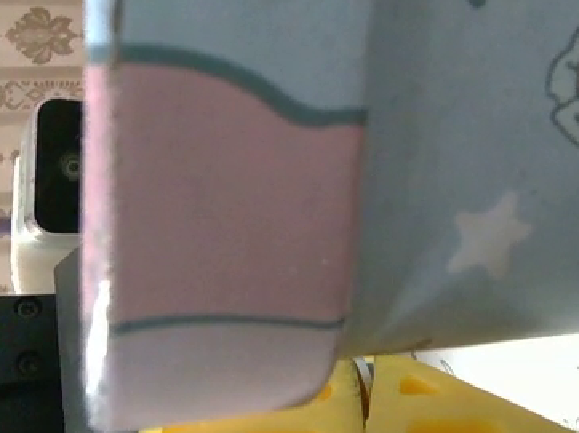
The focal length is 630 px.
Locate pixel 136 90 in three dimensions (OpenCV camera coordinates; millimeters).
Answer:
(-10, -8, 40)

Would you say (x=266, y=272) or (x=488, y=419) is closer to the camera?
(x=266, y=272)

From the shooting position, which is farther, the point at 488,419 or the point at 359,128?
the point at 488,419

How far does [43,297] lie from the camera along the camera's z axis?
16.8cm

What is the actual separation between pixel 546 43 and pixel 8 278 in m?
0.74

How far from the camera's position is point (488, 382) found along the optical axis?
0.15m

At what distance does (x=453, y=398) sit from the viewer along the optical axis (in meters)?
0.08

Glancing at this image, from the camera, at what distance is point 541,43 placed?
45 millimetres

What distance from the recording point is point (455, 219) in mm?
50

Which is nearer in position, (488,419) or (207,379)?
(207,379)

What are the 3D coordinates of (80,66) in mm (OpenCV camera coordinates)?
(-243, -177, 742)

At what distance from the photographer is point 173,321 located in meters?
0.05

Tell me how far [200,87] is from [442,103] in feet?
0.06

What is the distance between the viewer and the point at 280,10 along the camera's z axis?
4.0cm

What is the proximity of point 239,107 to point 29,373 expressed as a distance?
0.446 ft

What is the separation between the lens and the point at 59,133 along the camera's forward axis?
18.5 centimetres

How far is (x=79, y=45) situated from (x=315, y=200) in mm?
768

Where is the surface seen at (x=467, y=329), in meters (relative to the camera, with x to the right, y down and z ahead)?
(0.016, 0.010, 0.057)

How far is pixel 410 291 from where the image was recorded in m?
0.05

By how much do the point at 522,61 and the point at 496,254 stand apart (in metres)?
0.02
